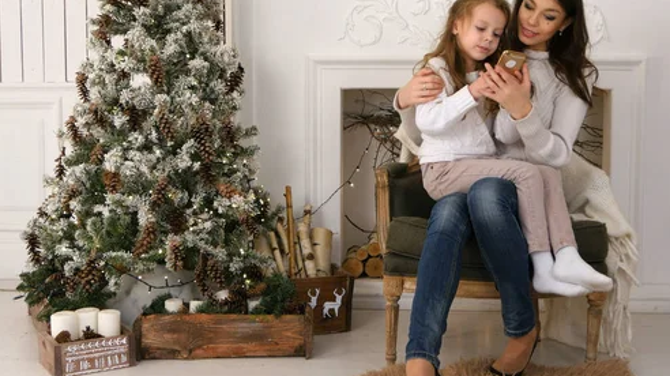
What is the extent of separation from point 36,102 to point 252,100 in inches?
45.9

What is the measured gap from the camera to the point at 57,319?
8.39 feet

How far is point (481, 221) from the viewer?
7.14ft

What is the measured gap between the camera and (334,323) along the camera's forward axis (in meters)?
2.98

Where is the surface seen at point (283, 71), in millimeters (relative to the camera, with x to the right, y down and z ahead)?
(-212, -484, 3353)

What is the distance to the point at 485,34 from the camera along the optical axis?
2.38 m

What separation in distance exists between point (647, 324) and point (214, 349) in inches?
65.7

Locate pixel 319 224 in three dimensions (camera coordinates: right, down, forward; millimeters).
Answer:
(-65, 151, 3392)

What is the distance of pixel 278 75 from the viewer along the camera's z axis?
3356 mm

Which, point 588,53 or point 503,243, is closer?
point 503,243

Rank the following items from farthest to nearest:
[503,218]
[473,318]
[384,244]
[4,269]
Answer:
1. [4,269]
2. [473,318]
3. [384,244]
4. [503,218]

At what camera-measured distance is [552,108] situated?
2.53 metres

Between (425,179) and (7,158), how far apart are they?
7.56 ft

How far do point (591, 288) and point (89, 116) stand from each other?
1.74 meters

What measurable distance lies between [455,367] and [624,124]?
140 cm

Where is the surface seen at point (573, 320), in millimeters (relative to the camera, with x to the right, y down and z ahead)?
(833, 463, 2805)

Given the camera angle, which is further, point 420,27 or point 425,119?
point 420,27

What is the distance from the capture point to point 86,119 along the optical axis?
2.82 meters

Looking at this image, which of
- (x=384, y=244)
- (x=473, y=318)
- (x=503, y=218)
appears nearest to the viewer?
(x=503, y=218)

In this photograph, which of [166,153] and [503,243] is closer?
[503,243]

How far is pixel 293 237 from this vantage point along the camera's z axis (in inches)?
124

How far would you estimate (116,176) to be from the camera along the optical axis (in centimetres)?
274

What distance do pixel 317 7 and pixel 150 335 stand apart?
4.89ft
